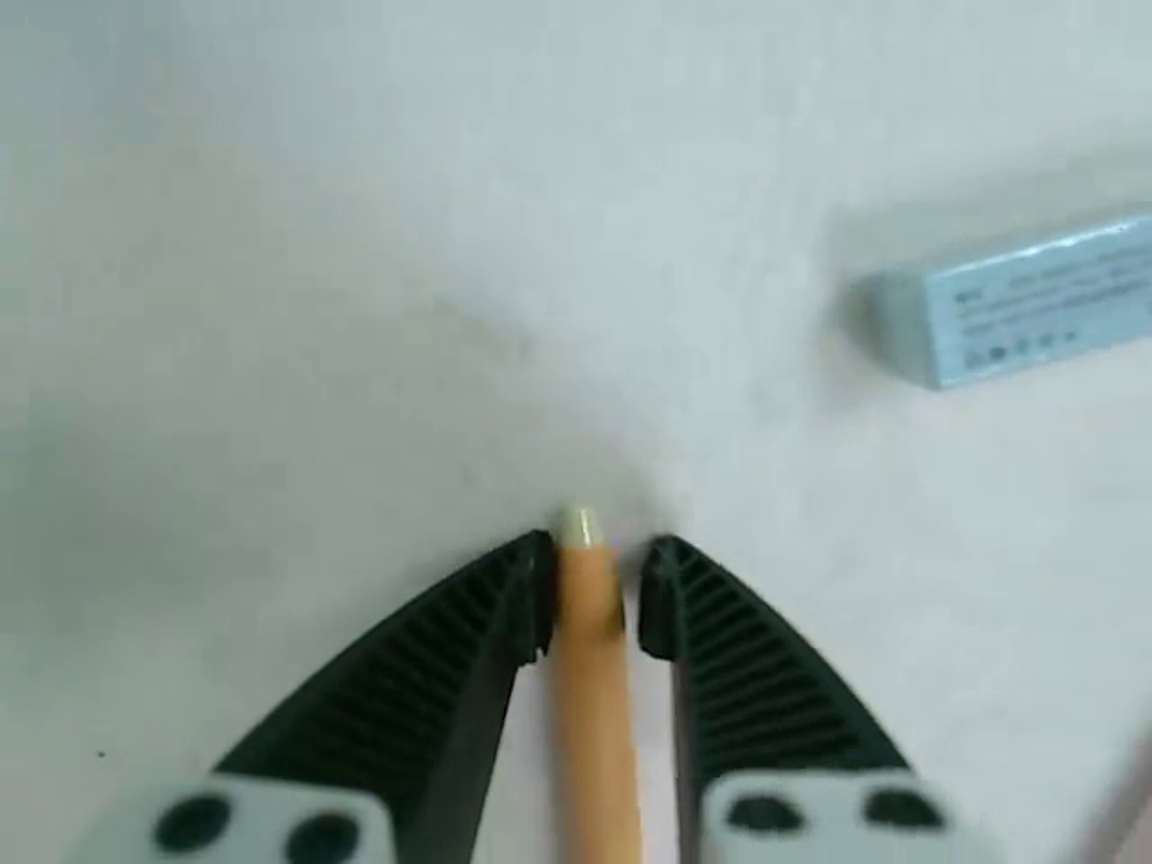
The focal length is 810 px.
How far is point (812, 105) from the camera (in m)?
0.120
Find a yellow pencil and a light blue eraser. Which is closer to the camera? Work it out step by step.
Yellow pencil: at (594, 722), depth ≈ 13.6 cm
Light blue eraser: at (1026, 297), depth ≈ 11.2 cm
Depths: 11.2 < 13.6
Closer: light blue eraser
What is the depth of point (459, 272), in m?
0.123
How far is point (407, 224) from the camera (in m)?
0.122
